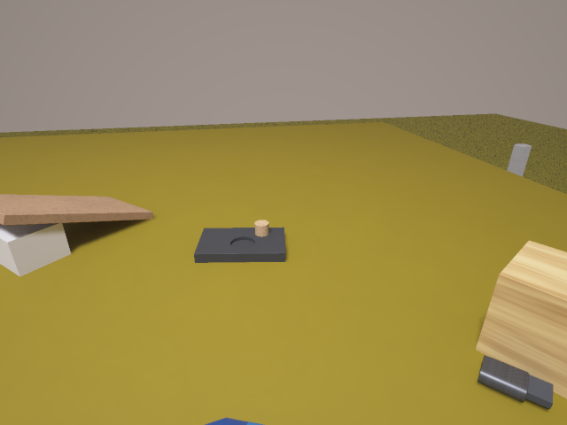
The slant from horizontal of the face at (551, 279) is 0 deg.
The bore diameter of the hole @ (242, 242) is 2.7 centimetres.
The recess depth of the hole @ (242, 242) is 0.4 centimetres.
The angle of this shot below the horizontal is 25 deg.
